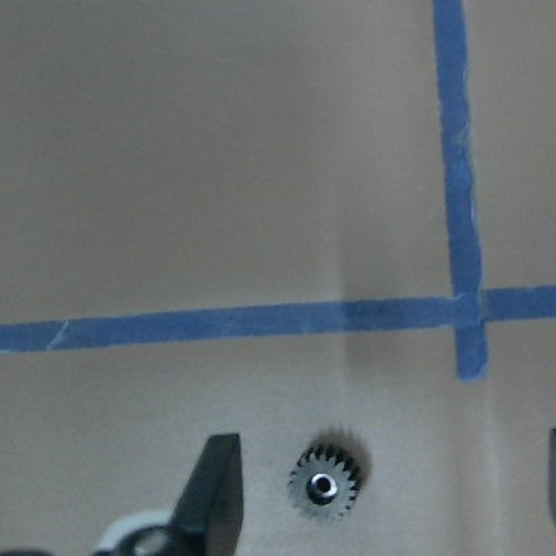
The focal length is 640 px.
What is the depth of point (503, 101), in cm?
20.1
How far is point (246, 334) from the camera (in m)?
0.213
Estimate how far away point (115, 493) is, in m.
0.221
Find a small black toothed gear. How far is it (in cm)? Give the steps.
Pixel: (325, 474)
Opposite edges: (308, 515), (342, 448)
Apparent size = √((342 − 308)² + (515 − 448)²) = 75 px
Physical size ≈ 2.6 cm
Depth = focal length × physical size / apparent size = 640 × 2.6 / 75 = 22.2 cm
